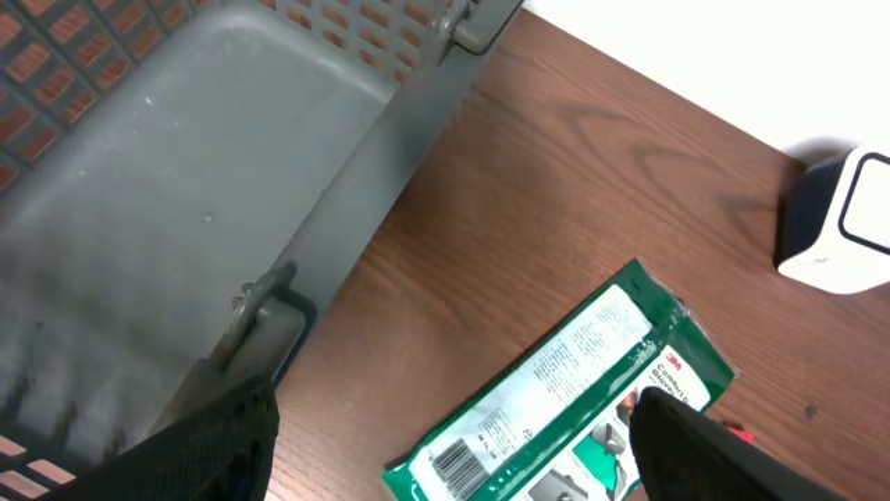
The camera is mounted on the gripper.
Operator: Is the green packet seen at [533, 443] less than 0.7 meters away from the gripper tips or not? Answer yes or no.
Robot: yes
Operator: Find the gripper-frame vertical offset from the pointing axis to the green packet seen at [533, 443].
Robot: 0.221 meters down
